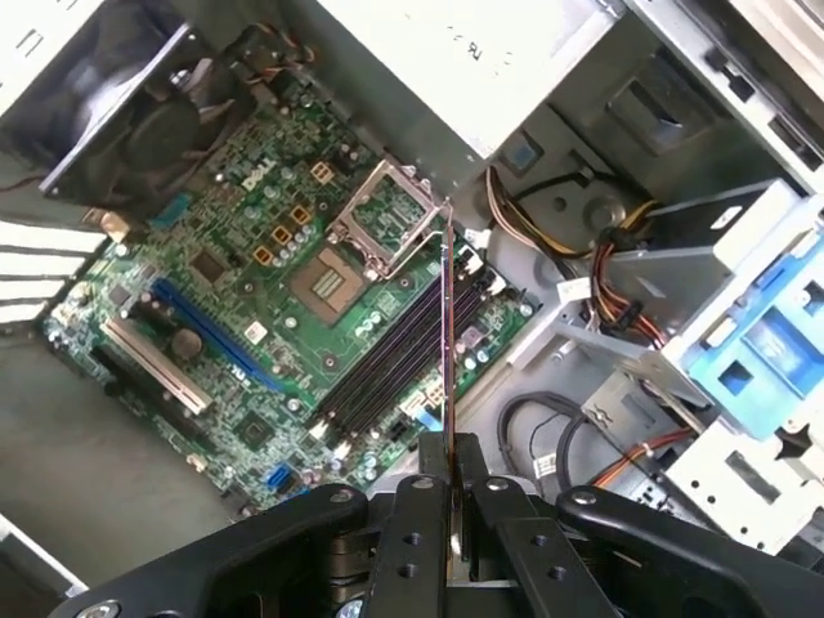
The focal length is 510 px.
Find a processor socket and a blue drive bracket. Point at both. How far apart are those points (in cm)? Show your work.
Processor socket: at (327, 286), depth: about 34.5 cm
Blue drive bracket: at (760, 349), depth: about 20.2 cm
Offset in the image plane: about 20.0 cm
Depth offset = 34.5 - 20.2 = 14.3 cm
Distance = sqrt(offset in the image plane^2 + depth offset^2) = sqrt(20.0^2 + 14.3^2) = 24.6 cm
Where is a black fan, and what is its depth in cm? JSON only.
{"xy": [122, 102], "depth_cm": 19.8}
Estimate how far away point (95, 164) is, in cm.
21.3
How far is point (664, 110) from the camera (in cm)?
20.4
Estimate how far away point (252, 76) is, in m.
0.298
